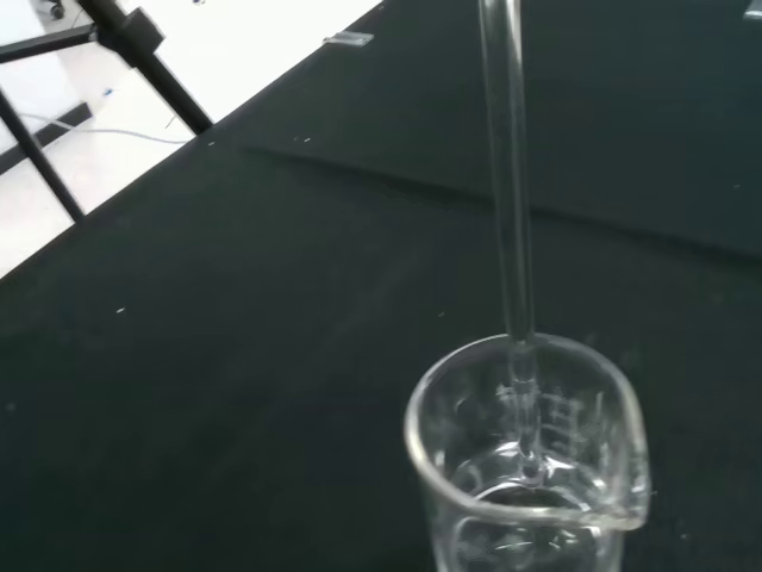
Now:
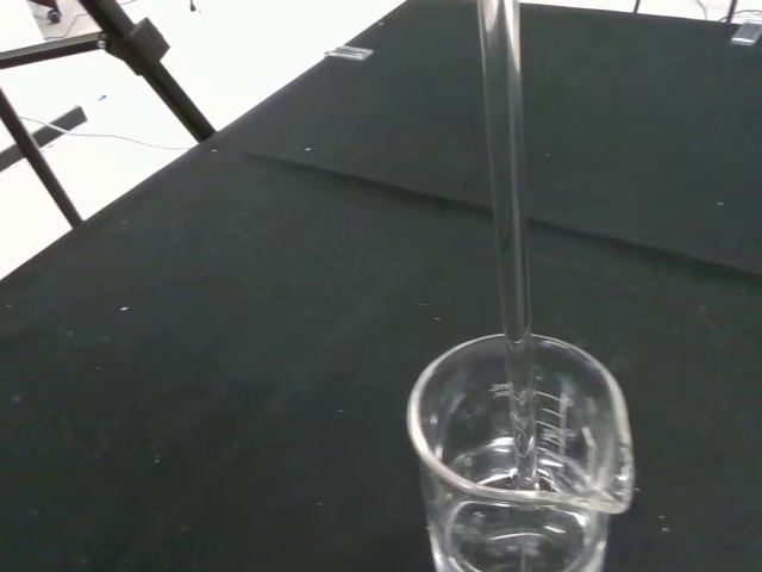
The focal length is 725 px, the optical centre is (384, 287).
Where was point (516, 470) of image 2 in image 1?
[523, 477]
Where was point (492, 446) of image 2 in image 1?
[498, 451]
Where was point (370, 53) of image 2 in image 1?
[371, 38]
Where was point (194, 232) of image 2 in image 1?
[191, 230]
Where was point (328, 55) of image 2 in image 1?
[326, 41]
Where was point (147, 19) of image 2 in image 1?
[139, 9]
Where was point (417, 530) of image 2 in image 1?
[422, 539]
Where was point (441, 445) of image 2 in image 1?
[442, 453]
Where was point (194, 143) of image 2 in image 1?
[192, 137]
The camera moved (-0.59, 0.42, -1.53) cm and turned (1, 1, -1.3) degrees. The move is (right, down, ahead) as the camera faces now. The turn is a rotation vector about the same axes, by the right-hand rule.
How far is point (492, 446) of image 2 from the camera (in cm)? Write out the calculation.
In image 1: (498, 451)
Lens distortion: small
Without the rotation = (498, 451) rotated by (-1, -1, 1.3) degrees = (482, 466)
Shift in y = 466 − 446 = 20 px
Pixels from centre = 466 − 287 = 179 px
Depth = (focal length × move down − pixels from centre × move ahead) / shift = (725 × 0.42 − 179 × (-1.53)) / 20 = (304.5 − (-273.87)) / 20 = 578.37 / 20 = 28.9 cm
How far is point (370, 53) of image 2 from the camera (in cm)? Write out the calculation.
In image 1: (371, 38)
Lens distortion: small
Without the rotation = (371, 38) rotated by (-1, -1, 1.3) degrees = (364, 52)
Shift in x = 364 − 370 = -6 px, too small to triangulate
Estimated depth ≈ 69.0 cm
